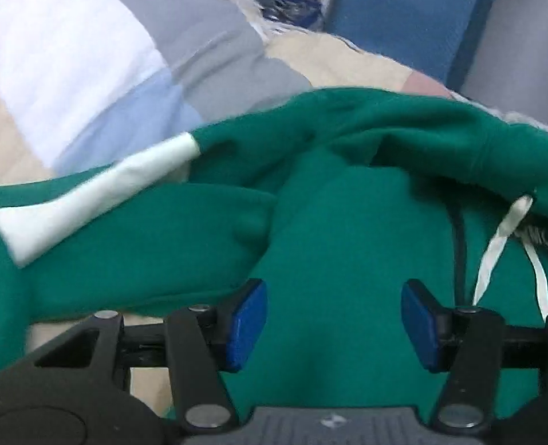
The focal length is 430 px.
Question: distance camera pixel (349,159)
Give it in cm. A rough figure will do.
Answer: 33 cm

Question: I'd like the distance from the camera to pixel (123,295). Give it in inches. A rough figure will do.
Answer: 10 in

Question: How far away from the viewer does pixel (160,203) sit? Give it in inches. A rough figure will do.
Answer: 11 in

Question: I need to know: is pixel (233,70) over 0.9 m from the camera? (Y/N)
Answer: N

